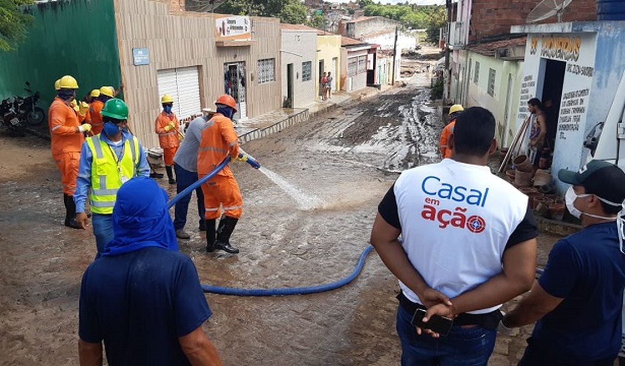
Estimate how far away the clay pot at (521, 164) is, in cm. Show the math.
Endpoints: (513, 164), (532, 164)
Real span ≈ 33.0 cm
Span in the image = 532 − 513 = 19 px
Focal length ≈ 490 px
Distance from the camera = focal length × real span / span in the image = 490 × 33.0 / 19 = 851.1 cm
